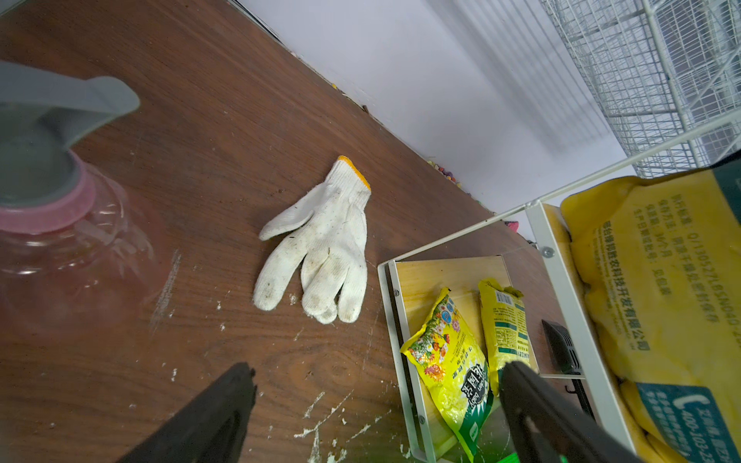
Q: Give me the side offset to the yellow-and-green fertilizer bag at (444, 351), measured from the fingertips. Give it in cm. Format: JSON Use signs: + is left.
A: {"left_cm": -7.7}
Q: how far do I still have to push forward to be even with the yellow-and-green fertilizer bag at (444, 351)
Give it in cm. Format: JSON
A: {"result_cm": 13.5}
